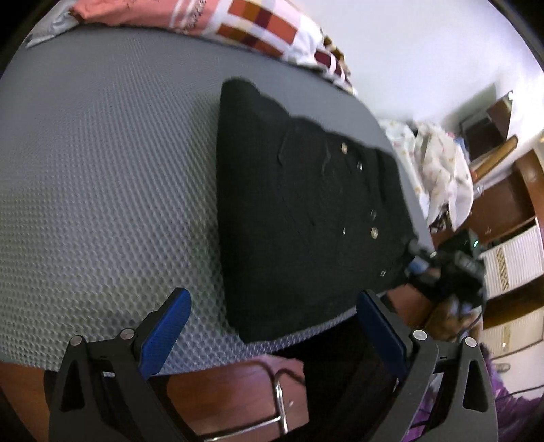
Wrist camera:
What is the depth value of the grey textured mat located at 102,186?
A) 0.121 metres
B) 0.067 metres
A)
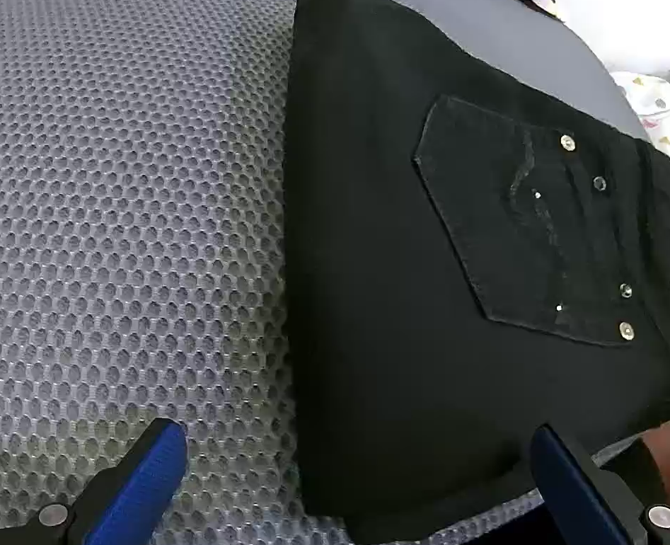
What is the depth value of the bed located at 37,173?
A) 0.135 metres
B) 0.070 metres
A)
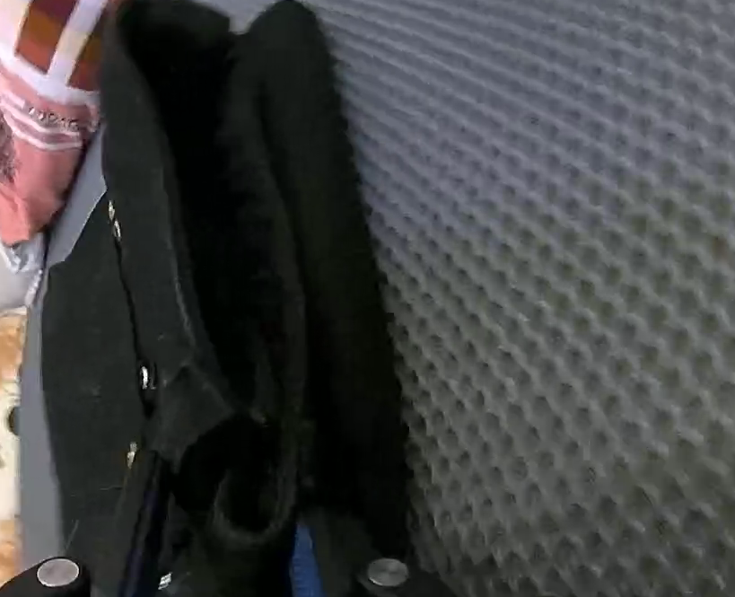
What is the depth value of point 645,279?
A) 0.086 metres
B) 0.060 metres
A)
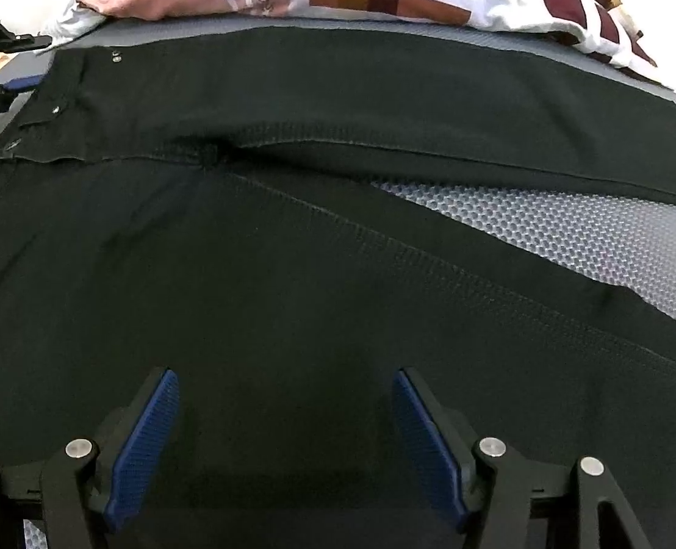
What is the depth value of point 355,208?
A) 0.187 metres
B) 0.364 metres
A)
